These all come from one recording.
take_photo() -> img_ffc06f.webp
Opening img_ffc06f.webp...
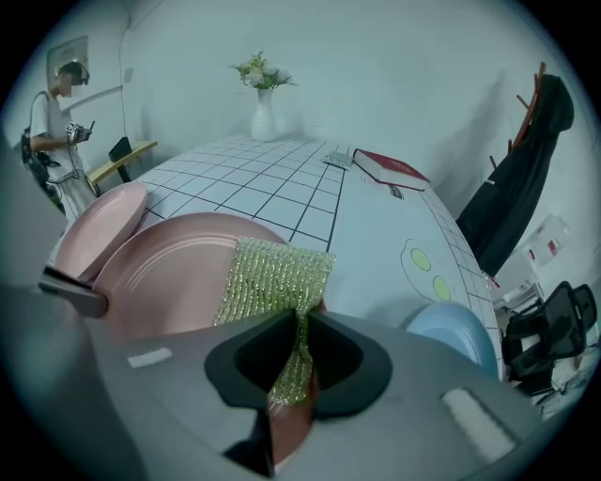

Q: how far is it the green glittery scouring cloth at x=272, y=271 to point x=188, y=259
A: About 4.2 in.
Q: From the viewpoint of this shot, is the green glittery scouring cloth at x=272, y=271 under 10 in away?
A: yep
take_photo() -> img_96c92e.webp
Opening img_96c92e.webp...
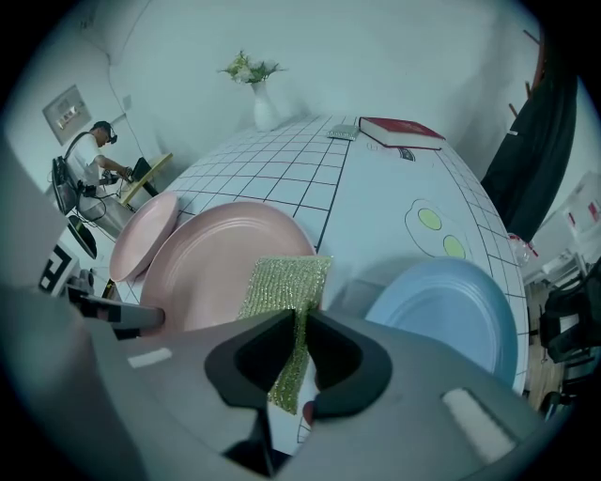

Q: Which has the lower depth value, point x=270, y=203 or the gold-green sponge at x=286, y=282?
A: Should be the gold-green sponge at x=286, y=282.
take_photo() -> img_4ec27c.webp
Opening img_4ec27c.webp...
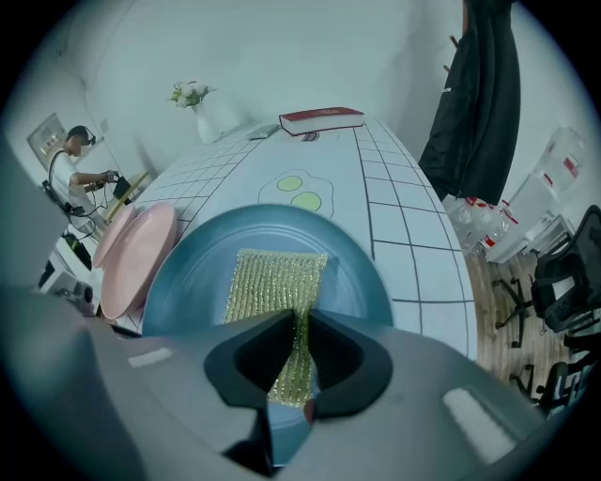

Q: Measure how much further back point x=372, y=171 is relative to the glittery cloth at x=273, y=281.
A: I'd say 4.4 in.
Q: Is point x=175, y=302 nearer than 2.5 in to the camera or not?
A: nope
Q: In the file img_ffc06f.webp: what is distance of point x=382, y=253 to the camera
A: That's 7.7 in.
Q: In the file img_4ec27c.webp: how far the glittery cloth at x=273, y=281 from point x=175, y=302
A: 4.7 in
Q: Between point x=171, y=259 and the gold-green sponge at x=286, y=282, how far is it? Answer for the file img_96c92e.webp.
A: approx 7.7 in
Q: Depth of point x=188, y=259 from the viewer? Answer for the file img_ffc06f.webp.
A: Looks like 5.4 in.
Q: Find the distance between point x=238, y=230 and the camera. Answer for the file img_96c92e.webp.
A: It's about 7.8 in away.
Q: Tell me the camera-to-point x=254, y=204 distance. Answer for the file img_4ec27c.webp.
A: 6.7 in, roughly.
